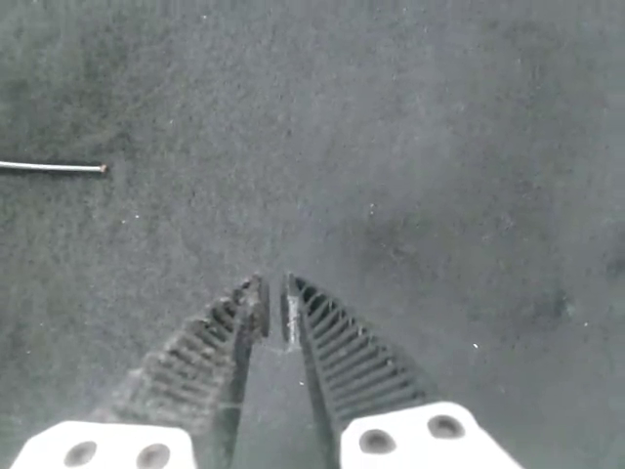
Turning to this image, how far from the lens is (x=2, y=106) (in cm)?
16.2

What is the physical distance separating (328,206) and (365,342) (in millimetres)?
92

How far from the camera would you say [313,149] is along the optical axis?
181 mm

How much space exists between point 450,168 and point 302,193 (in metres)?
0.066

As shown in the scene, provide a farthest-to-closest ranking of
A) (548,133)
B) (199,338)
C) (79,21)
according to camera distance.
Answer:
1. (548,133)
2. (79,21)
3. (199,338)

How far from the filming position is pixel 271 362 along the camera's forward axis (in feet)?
0.604

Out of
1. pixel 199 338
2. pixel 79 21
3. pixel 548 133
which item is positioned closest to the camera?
pixel 199 338

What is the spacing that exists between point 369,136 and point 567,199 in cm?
9.6

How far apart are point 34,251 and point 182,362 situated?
111 mm

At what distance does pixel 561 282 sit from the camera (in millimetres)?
203

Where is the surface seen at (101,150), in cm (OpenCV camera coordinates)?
(-8.4, -3.2, 16.8)

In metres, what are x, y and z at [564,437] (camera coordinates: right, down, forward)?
(0.115, 0.096, 0.210)

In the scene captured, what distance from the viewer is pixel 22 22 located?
16.2cm

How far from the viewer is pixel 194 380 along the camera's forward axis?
88mm

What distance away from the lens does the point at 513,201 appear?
19.7 cm

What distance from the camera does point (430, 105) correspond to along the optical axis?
0.188 m

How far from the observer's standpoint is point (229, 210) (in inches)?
6.97

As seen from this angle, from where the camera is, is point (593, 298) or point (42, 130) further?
point (593, 298)

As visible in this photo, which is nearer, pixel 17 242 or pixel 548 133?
pixel 17 242

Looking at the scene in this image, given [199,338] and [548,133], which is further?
[548,133]

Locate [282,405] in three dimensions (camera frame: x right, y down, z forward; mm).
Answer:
(-17, 72, 186)

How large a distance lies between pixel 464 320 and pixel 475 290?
0.047ft

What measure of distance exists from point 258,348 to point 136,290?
54 millimetres
